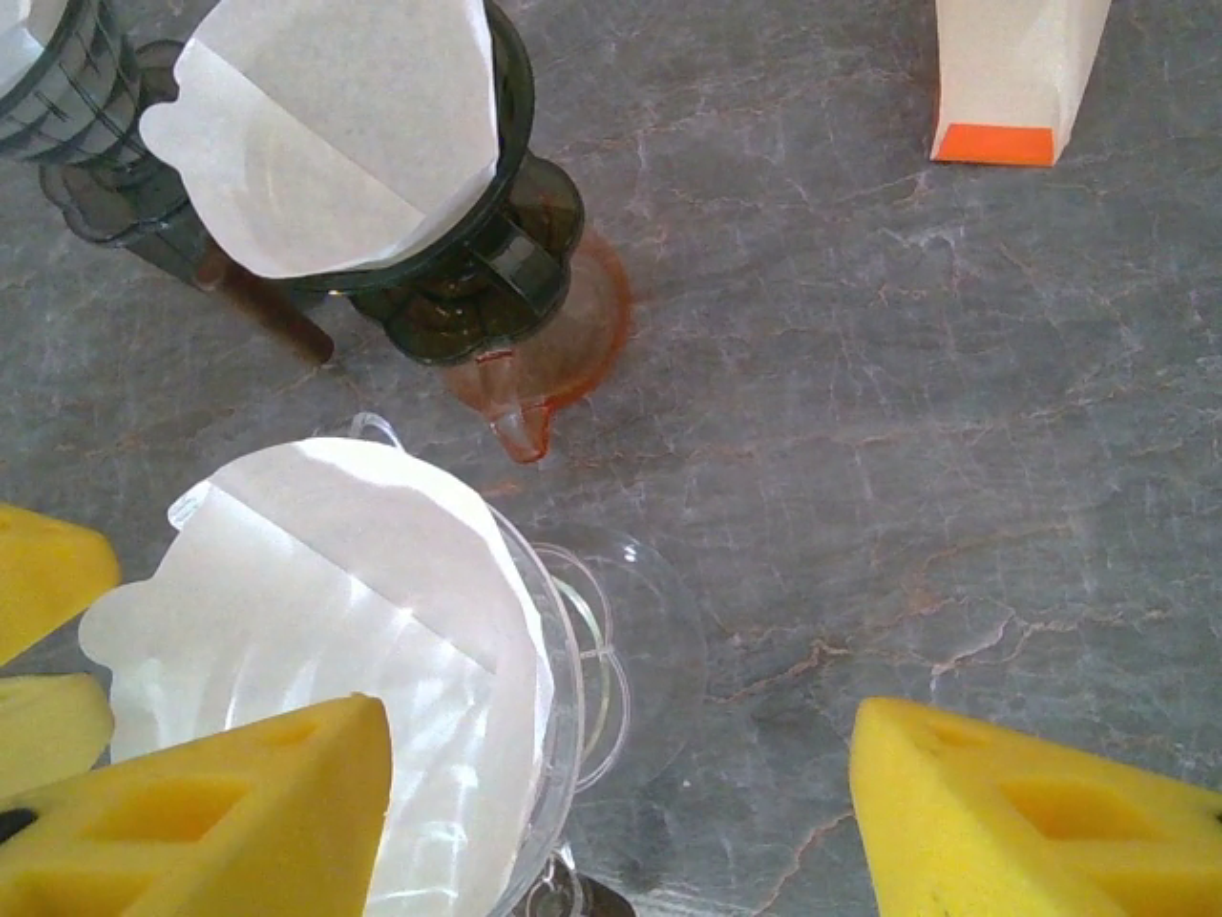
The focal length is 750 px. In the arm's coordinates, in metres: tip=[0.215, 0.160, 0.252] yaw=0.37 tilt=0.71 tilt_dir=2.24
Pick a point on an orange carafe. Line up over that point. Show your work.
Orange carafe: pixel (554, 363)
Going straight down, the gripper lands at: (759, 654)
Error right in the picture ≈ -0.088 m
Error up in the picture ≈ 0.132 m
Picture right, in the arm's axes = (cos(yaw), sin(yaw)) = (cos(0.37), sin(0.37)) = (0.932, 0.362)
Picture up, in the arm's axes = (-sin(yaw), cos(yaw)) = (-0.362, 0.932)
Move = error right × picture right + error up × picture up = -0.088 × (0.932, 0.362) + 0.132 × (-0.362, 0.932) = (-0.130, 0.091) m
Goal = tip + move = (0.215, 0.160) + (-0.130, 0.091) = (0.085, 0.251) m
Length of the move = √((-0.130)² + 0.091²) = 0.159 m
Lined up to begin with (within 0.02 m)? 0.159 ≥ 0.02, so no
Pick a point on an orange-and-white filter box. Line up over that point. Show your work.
Orange-and-white filter box: pixel (1012, 67)
Going straight down, the gripper lands at: (759, 654)
Error right in the picture ≈ 0.116 m
Error up in the picture ≈ 0.232 m
Picture right, in the arm's axes = (cos(yaw), sin(yaw)) = (cos(0.37), sin(0.37)) = (0.932, 0.362)
Picture up, in the arm's axes = (-sin(yaw), cos(yaw)) = (-0.362, 0.932)
Move = error right × picture right + error up × picture up = 0.116 × (0.932, 0.362) + 0.232 × (-0.362, 0.932) = (0.024, 0.258) m
Goal = tip + move = (0.215, 0.160) + (0.024, 0.258) = (0.239, 0.418) m
Length of the move = √(0.024² + 0.258²) = 0.259 m
Lined up to begin with (within 0.02 m)? 0.259 ≥ 0.02, so no
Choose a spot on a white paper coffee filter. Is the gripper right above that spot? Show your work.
White paper coffee filter: pixel (325, 593)
Going straight down, the gripper lands at: (759, 654)
Error right in the picture ≈ -0.084 m
Error up in the picture ≈ 0.020 m
Picture right, in the arm's axes = (cos(yaw), sin(yaw)) = (cos(0.37), sin(0.37)) = (0.932, 0.362)
Picture up, in the arm's axes = (-sin(yaw), cos(yaw)) = (-0.362, 0.932)
Move = error right × picture right + error up × picture up = -0.084 × (0.932, 0.362) + 0.020 × (-0.362, 0.932) = (-0.086, -0.012) m
Goal = tip + move = (0.215, 0.160) + (-0.086, -0.012) = (0.129, 0.148) m
Length of the move = √((-0.086)² + (-0.012)²) = 0.087 m
Lined up (within 0.02 m)? 0.087 ≥ 0.02, so no
